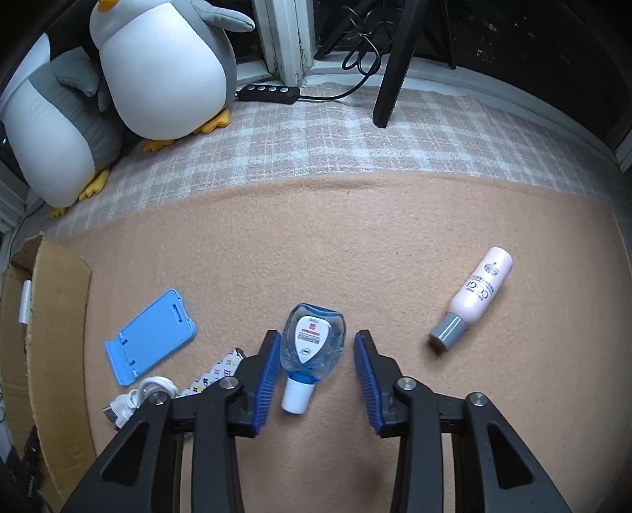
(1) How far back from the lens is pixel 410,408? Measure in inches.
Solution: 2.5 in
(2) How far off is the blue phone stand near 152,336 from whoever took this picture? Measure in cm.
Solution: 12.8 cm
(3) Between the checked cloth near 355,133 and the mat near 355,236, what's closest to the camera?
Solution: The mat
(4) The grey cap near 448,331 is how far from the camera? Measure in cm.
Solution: 11.1 cm
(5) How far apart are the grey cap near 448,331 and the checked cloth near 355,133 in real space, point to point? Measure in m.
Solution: 0.166 m
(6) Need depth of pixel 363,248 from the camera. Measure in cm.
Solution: 14.3 cm
